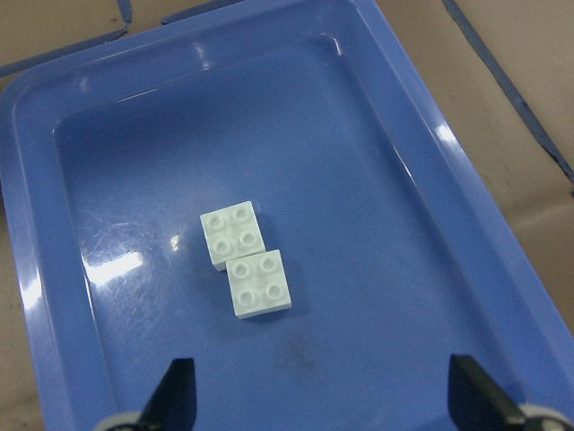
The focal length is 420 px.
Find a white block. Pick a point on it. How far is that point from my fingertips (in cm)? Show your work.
Where the fingertips would meet: pixel (319, 365), depth ≈ 16.0 cm
White block: pixel (257, 282), depth ≈ 25.6 cm
Ahead = object depth − fingertip depth = 25.6 − 16.0 = 9.6 cm
Right of the fingertips ≈ -3.1 cm
Down from the fingertips ≈ -1.7 cm
Distance = √(ahead² + right² + down²) = √(9.6² + (-3.1)² + (-1.7)²) = 10.2 cm
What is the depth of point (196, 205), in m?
0.292
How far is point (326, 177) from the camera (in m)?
0.292
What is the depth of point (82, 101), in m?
0.322
